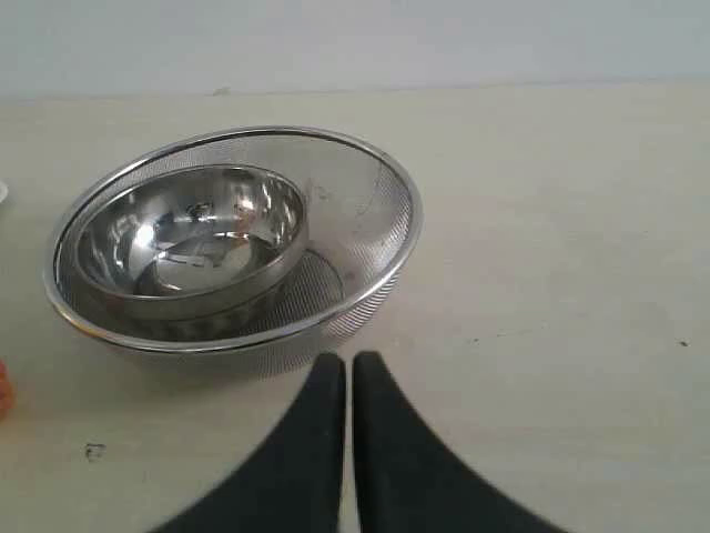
the smaller shiny steel bowl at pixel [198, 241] L/R of the jaws = left
gap fingertips the strainer at pixel [363, 202] (centimeters) = 24
gripper approach offset of the smaller shiny steel bowl (centimeters) = 21
